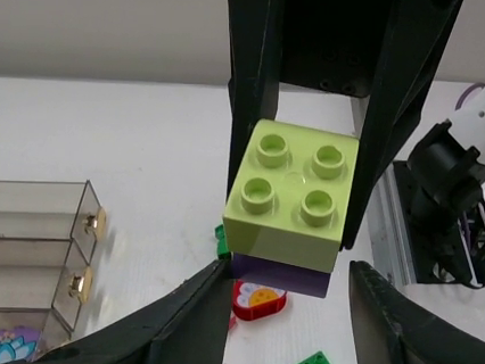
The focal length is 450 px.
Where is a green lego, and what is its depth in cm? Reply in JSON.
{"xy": [285, 212], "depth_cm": 11.9}
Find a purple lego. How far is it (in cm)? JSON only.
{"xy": [249, 269], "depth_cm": 13.8}
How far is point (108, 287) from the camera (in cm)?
50.5
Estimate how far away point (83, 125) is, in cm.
64.5
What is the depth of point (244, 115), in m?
0.141
